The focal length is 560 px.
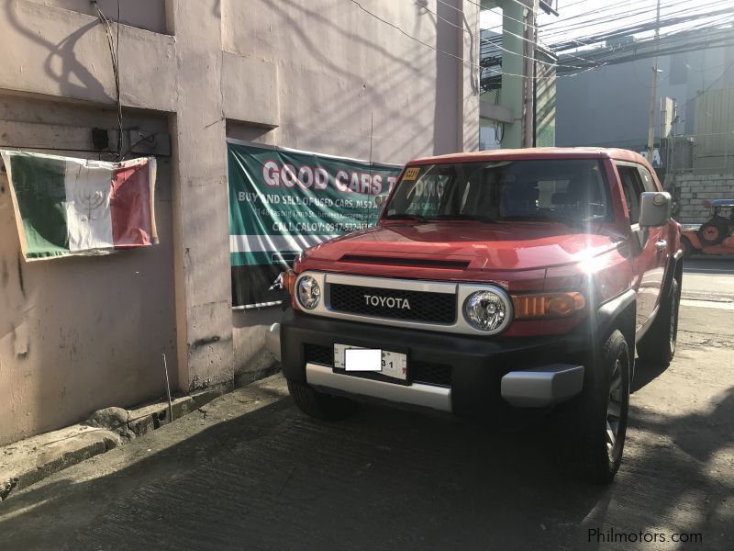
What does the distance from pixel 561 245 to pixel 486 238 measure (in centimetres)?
42

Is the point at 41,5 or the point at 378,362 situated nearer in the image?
the point at 378,362

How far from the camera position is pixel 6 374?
3613 mm

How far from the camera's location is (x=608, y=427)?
10.4ft

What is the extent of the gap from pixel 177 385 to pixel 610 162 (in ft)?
12.2

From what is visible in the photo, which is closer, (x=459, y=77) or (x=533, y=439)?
(x=533, y=439)

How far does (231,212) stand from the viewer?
16.3 feet

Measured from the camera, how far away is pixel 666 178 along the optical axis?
25.3 m

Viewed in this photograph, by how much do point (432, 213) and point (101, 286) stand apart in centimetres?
250

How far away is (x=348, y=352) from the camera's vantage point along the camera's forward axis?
118 inches

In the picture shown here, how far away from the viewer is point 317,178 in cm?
583

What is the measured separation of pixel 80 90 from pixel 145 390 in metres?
2.27

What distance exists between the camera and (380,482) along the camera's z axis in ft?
10.6

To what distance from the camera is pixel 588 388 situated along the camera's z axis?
2805 millimetres

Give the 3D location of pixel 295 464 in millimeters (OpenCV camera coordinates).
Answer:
(-446, 1182, 3484)

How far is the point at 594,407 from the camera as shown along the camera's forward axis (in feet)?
9.22

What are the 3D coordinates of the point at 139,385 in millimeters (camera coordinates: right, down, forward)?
(-1788, 863, 4375)

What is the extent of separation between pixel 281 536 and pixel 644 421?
2864 mm

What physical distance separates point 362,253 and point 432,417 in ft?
3.22

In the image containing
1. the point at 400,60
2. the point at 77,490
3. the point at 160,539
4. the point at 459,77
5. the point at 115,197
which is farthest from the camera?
the point at 459,77

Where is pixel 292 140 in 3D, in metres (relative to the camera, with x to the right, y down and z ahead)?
(-0.75, -1.35, 5.54)

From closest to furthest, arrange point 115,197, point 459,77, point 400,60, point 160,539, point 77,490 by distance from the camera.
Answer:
1. point 160,539
2. point 77,490
3. point 115,197
4. point 400,60
5. point 459,77

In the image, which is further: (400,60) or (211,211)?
(400,60)
